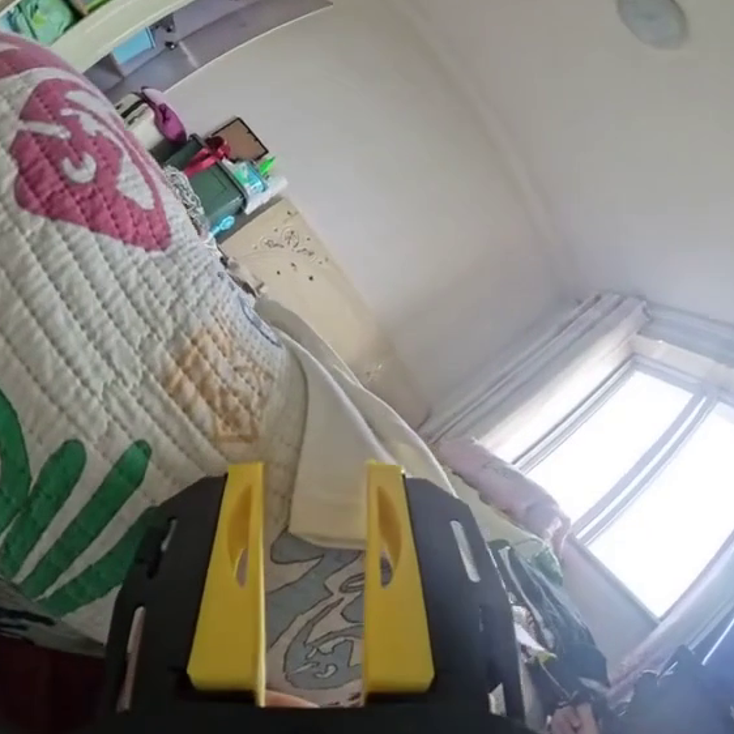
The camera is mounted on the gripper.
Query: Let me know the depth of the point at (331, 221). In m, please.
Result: 2.94 m
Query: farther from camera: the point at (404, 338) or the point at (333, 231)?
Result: The point at (404, 338)
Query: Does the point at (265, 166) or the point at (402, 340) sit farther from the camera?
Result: The point at (402, 340)
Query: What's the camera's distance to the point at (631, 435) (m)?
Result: 2.57 m
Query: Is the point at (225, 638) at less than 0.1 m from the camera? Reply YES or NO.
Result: YES
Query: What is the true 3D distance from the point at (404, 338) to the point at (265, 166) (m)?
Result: 1.86 m
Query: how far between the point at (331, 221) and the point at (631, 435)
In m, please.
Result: 2.96 m
